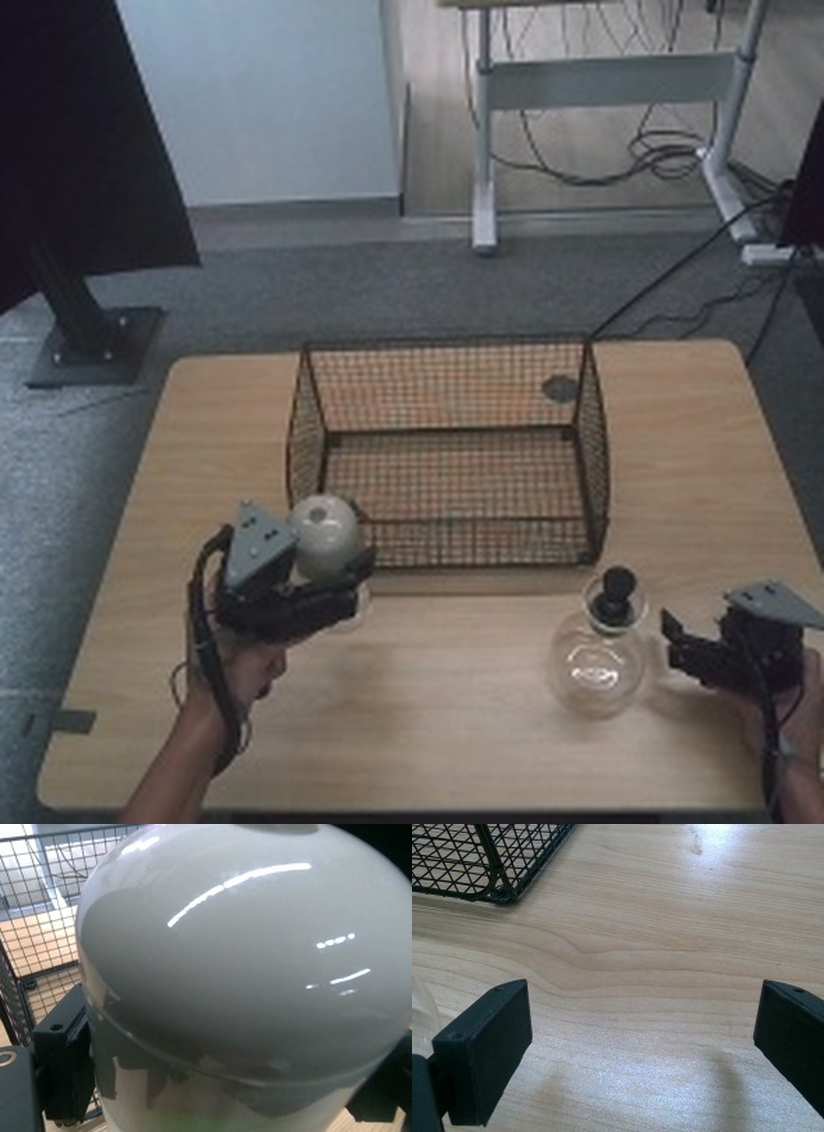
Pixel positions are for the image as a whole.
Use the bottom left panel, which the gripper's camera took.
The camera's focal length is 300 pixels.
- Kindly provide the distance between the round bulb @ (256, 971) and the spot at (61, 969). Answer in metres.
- 0.374 m.
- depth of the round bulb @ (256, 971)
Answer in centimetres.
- 4.6 cm.
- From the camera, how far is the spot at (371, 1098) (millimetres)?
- 79 mm.
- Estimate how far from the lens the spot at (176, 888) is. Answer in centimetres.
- 5.0 cm.
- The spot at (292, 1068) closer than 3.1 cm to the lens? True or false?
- False.
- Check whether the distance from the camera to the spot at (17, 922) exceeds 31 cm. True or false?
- True.
